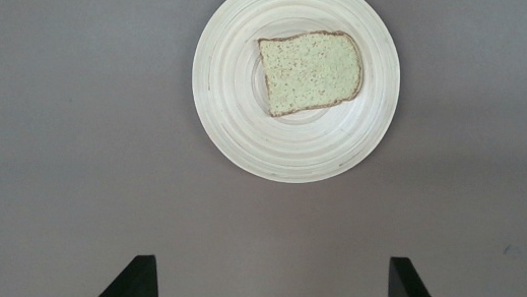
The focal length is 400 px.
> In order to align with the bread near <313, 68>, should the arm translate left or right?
My answer: right.
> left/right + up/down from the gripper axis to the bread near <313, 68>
Move the gripper 3 cm to the right and 12 cm up.
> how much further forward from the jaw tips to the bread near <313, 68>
42 cm more.
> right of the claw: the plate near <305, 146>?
yes
